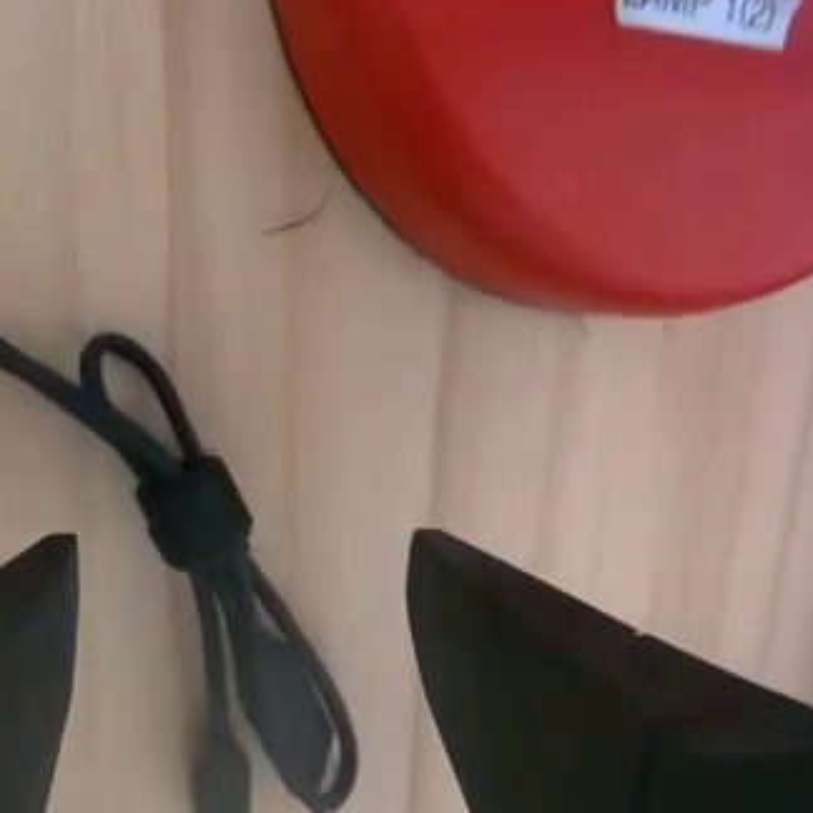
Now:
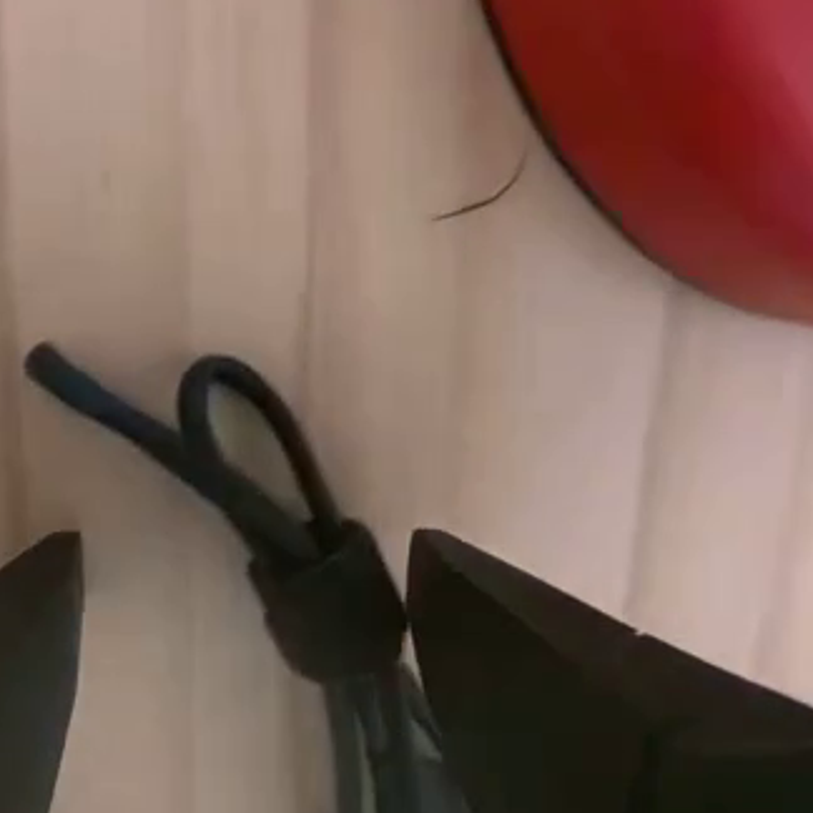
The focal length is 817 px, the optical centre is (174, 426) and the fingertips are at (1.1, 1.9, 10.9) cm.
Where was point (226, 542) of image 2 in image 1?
[120, 472]
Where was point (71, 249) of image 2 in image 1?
out of view
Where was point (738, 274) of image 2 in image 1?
[487, 276]
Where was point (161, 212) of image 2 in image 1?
[60, 219]
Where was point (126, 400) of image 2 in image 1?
[43, 364]
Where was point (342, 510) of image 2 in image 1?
[203, 446]
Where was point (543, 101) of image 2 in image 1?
[336, 148]
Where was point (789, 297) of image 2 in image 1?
[524, 292]
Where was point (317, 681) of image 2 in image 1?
[184, 570]
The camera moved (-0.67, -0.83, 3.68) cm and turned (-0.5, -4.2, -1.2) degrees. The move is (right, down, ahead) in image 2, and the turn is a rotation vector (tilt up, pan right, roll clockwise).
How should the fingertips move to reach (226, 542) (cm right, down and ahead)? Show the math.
Match in image 1: (120, 472)
Lens distortion: small
Without the rotation = (120, 472) rotated by (0.5, 4.2, 1.2) degrees = (179, 464)
Parallax in y = 464 - 542 = -78 px
Pixels from centre = 464 - 426 = 38 px
Depth = (focal length · move down - pixels from centre · move ahead) / parallax = (817 · (-0.83) - 38 · 3.68) / (-78) = (-678.11 - 139.84) / (-78) = -817.95 / (-78) = 10.5 cm
Right of the camera = (x - centre x) · depth / focal length = (226 - 174) · 10.5 / 817 = 0.7 cm
Down from the camera = (y - centre y) · depth / focal length = (542 - 426) · 10.5 / 817 = 1.5 cm
Offset = (right, down, depth) - fingertips = (0.7, 1.5, 10.5) - (1.1, 1.9, 10.9) = (-0.4, -0.4, -0.4) cm
If I closed now, would that point be between the fingertips? yes
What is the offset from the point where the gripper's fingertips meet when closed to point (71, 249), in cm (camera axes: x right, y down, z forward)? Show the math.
Match in image 1: out of view, so can't triangulate
Estimated depth ≈ 10.0 cm
Right of the camera = (x - centre x) · depth / focal length = (71 - 174) · 10.0 / 817 = -1.3 cm
Down from the camera = (y - centre y) · depth / focal length = (249 - 426) · 10.0 / 817 = -2.2 cm
Offset = (right, down, depth) - fingertips = (-1.3, -2.2, 10.0) - (1.1, 1.9, 10.9) = (-2.4, -4.1, -0.9) cm
If I closed now, would that point be between the fingertips? no
